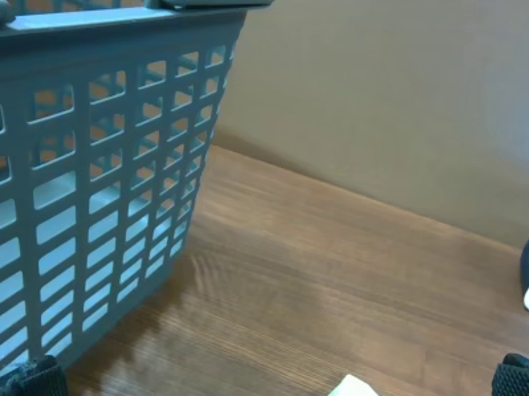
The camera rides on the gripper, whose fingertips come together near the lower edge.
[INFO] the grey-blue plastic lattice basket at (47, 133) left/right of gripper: left
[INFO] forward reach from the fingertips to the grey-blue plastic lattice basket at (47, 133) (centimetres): 11.9
